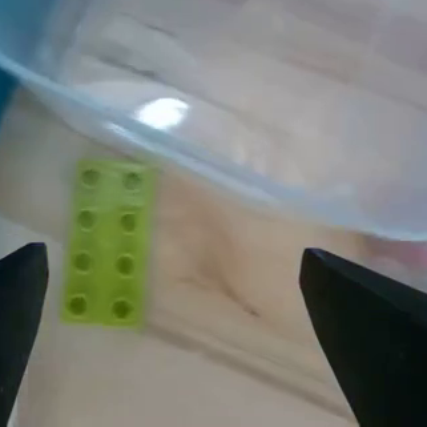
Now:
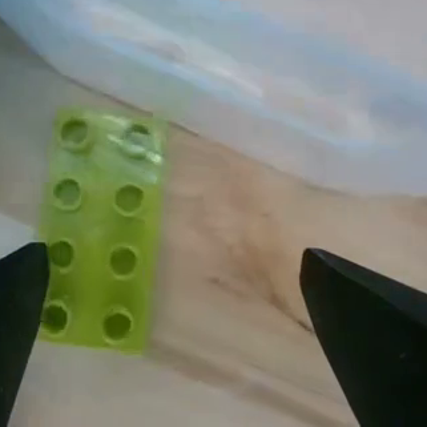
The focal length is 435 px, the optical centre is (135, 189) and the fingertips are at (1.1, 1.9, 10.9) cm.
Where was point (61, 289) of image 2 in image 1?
[83, 286]
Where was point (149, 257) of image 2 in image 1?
[143, 262]
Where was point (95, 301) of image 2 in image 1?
[106, 293]
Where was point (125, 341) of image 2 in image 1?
[127, 320]
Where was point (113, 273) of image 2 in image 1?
[119, 274]
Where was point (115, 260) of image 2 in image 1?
[119, 265]
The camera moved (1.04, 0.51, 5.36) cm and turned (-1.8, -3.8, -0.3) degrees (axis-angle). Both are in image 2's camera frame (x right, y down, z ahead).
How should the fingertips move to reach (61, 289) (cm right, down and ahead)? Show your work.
Match in image 1: (83, 286)
Lens distortion: small
Corrected for the turn = (83, 286) rotated by (1.8, 3.8, 0.3) degrees = (112, 271)
Shift in x = 112 − 61 = 51 px
Pixels from centre = 112 − 135 = -23 px
Depth = (focal length × move right − pixels from centre × move ahead) ÷ shift = (435 × 1.04 − (-23) × 5.36) ÷ 51 = (452.4 − (-123.28)) ÷ 51 = 575.68 ÷ 51 = 11.3 cm
Right of the camera = (x − centre x) × depth ÷ focal length = (61 − 135) × 11.3 ÷ 435 = -1.9 cm
Down from the camera = (y − centre y) × depth ÷ focal length = (289 − 189) × 11.3 ÷ 435 = 2.6 cm
From the fingertips = (right, down, depth) − fingertips = (-1.9, 2.6, 11.3) − (1.1, 1.9, 10.9) = (-3.0, 0.7, 0.4) cm
If I closed now, would that point be between the fingertips? maybe
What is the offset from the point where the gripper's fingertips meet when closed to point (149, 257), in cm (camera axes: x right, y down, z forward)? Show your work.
Match in image 1: (143, 262)
Lens distortion: small
Corrected for the turn = (143, 262) rotated by (1.8, 3.8, 0.3) degrees = (171, 248)
Shift in x = 171 − 149 = 22 px
Pixels from centre = 171 − 135 = 36 px
Depth = (focal length × move right − pixels from centre × move ahead) ÷ shift = (435 × 1.04 − 36 × 5.36) ÷ 22 = (452.4 − 192.96) ÷ 22 = 259.44 ÷ 22 = 11.8 cm
Right of the camera = (x − centre x) × depth ÷ focal length = (149 − 135) × 11.8 ÷ 435 = 0.4 cm
Down from the camera = (y − centre y) × depth ÷ focal length = (257 − 189) × 11.8 ÷ 435 = 1.8 cm
From the fingertips = (right, down, depth) − fingertips = (0.4, 1.8, 11.8) − (1.1, 1.9, 10.9) = (-0.7, -0.1, 0.9) cm
If I closed now, would that point be between the fingertips? maybe
